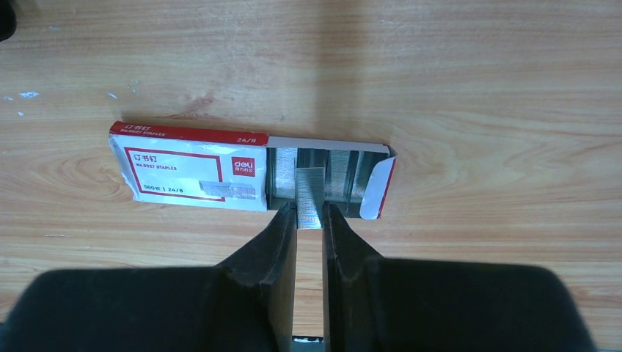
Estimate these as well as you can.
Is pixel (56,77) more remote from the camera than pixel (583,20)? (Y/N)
Y

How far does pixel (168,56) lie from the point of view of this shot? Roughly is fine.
Maybe 12 cm.

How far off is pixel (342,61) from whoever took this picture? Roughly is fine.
Depth: 12 cm.

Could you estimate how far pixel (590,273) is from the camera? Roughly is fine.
18 cm or so.

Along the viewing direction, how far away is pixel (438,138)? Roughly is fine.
The depth is 14 cm.

